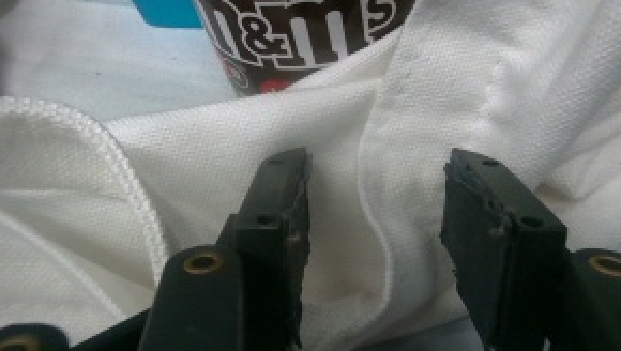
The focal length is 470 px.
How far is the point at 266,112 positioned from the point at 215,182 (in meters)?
0.02

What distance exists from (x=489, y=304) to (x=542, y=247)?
0.01m

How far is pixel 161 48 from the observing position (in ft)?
0.61

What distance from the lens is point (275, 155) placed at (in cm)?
10.3

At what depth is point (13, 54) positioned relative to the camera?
198 mm

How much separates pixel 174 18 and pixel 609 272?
174 mm

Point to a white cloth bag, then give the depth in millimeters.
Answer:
(542, 73), 92 millimeters

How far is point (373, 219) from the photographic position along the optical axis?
102 mm

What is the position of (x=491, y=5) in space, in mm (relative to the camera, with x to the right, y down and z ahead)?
(36, -34, 90)

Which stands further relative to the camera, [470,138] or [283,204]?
[470,138]

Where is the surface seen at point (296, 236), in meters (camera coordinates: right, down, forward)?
(-0.002, 0.010, 0.077)

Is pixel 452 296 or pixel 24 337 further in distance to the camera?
pixel 452 296

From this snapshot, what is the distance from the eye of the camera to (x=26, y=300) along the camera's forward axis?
9.9 cm

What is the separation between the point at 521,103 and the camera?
0.10 m

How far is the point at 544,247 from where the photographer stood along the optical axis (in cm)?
6.5

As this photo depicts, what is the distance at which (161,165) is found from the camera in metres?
0.10

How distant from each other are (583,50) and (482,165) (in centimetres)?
3.0
